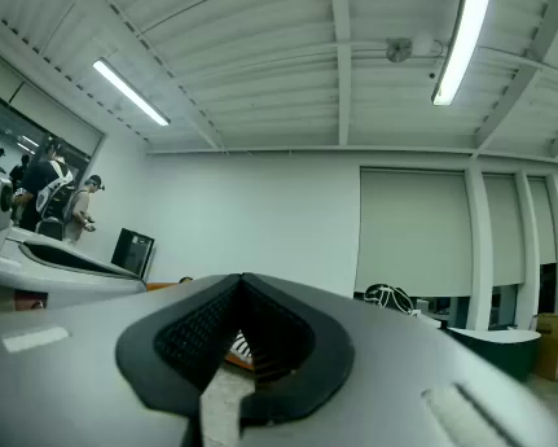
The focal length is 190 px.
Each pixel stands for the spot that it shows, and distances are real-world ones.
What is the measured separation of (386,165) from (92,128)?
4.692 m

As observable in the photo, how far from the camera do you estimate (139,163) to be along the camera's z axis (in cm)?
314.8

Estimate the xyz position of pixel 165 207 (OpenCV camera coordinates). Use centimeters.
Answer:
(-189.0, -20.0, 292.4)

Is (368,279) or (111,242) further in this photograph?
(111,242)

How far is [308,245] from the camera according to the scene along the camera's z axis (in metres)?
2.344

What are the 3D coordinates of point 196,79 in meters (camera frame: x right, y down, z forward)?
(-0.883, -1.570, 1.643)

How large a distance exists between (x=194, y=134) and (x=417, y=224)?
11.118 ft

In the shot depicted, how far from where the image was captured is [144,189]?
123.23 inches

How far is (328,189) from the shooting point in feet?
7.947

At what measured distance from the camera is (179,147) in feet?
9.961

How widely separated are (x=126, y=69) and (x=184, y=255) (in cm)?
265.7

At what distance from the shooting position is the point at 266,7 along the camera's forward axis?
0.902 meters

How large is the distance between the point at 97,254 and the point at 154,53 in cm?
347.2

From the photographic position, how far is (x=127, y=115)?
2.353 meters

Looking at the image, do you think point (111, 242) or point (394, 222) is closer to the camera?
point (394, 222)

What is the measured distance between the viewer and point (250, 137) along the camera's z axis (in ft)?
8.816

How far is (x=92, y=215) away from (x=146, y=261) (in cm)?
132.1

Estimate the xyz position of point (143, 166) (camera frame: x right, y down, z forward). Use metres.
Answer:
(-2.756, -1.070, 3.252)

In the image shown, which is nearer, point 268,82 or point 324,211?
point 268,82

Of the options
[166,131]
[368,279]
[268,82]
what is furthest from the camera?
[166,131]

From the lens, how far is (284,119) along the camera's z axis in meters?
2.228

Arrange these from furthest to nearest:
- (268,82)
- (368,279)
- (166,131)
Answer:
1. (166,131)
2. (368,279)
3. (268,82)

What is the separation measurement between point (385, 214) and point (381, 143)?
0.872m
